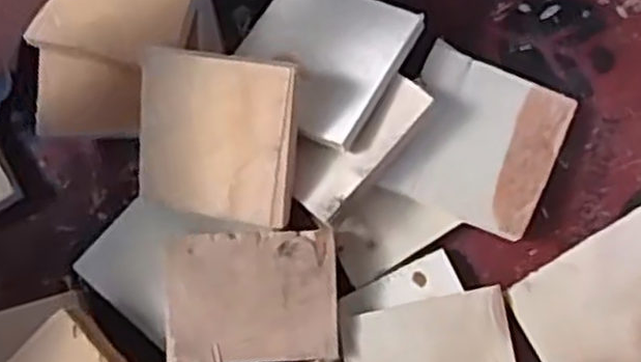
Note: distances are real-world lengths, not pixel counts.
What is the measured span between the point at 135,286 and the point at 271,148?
10.6 centimetres

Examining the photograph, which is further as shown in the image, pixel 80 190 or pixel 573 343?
pixel 80 190

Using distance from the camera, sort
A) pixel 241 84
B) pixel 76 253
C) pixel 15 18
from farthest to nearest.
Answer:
pixel 76 253 > pixel 241 84 > pixel 15 18

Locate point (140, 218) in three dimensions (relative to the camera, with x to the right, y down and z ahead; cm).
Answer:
(-9.8, 2.0, 45.5)

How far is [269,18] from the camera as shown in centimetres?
47.9

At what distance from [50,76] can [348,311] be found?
21.1 centimetres

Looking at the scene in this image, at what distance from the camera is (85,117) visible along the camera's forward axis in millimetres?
467

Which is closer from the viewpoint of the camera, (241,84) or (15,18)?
(15,18)

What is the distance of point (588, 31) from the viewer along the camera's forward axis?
0.481 m

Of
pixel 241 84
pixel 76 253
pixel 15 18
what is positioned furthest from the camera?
pixel 76 253

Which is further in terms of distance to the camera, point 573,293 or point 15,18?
point 573,293

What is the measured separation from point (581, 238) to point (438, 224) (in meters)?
0.083

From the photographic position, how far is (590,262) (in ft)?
1.455

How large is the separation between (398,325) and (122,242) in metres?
0.157

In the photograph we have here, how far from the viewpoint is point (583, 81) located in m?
0.476

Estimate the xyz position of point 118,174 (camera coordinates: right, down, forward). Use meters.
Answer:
(-0.119, -0.004, 0.494)

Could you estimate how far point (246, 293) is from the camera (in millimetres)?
441

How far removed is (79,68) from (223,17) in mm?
94

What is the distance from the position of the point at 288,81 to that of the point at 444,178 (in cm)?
10.4

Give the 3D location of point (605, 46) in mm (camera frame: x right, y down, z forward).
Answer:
(171, -81, 477)

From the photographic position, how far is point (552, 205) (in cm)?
46.3

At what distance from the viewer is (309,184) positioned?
1.464 ft

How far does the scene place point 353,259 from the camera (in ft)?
1.514
